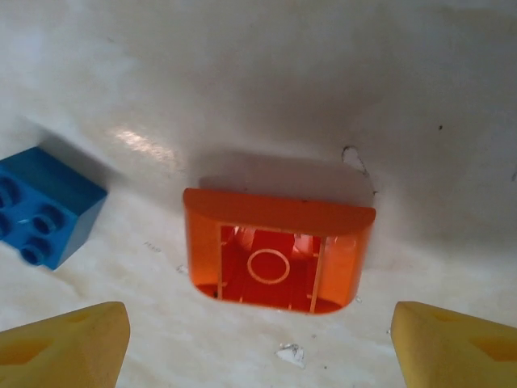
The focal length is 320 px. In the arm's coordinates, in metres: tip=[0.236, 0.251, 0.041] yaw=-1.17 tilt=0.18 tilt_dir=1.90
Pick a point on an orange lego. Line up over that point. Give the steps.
Orange lego: at (283, 254)
Spot straight below the gripper: (266, 293)
Gap right in the image ≈ 0.005 m
Gap up in the image ≈ 0.015 m
Image right, in the arm's axes = (cos(yaw), sin(yaw)) = (cos(-1.17), sin(-1.17)) = (0.390, -0.921)
Image up, in the arm's axes = (-sin(yaw), cos(yaw)) = (0.921, 0.390)
Move = gap right * image right + gap up * image up = 0.005 * (0.390, -0.921) + 0.015 * (0.921, 0.390) = (0.016, 0.001) m
New position = tip + move = (0.236, 0.251) + (0.016, 0.001) = (0.252, 0.252) m
Length of the move = sqrt(0.016^2 + 0.001^2) = 0.016 m
Lined up before moving (within 0.02 m)? 0.016 < 0.02, so yes
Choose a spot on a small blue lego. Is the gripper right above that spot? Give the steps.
Small blue lego: at (51, 205)
Spot straight below the gripper: (266, 293)
Gap right in the image ≈ -0.072 m
Gap up in the image ≈ 0.024 m
Image right, in the arm's axes = (cos(yaw), sin(yaw)) = (cos(-1.17), sin(-1.17)) = (0.390, -0.921)
Image up, in the arm's axes = (-sin(yaw), cos(yaw)) = (0.921, 0.390)
Move = gap right * image right + gap up * image up = -0.072 * (0.390, -0.921) + 0.024 * (0.921, 0.390) = (-0.006, 0.076) m
New position = tip + move = (0.236, 0.251) + (-0.006, 0.076) = (0.230, 0.327) m
Length of the move = sqrt((-0.006)^2 + 0.076^2) = 0.076 m
Lined up (within 0.02 m)? 0.076 >= 0.02, so no
